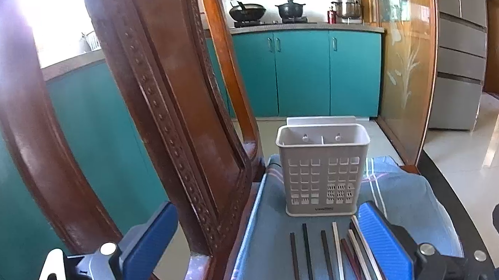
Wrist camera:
Can you tell whether the grey perforated utensil holder is broader than 300 millimetres? True or false?
false
Let me know the depth of the grey perforated utensil holder. Measure in millimetres. Roughly is fine. Say it as you would aloud.
three hundred forty-nine millimetres
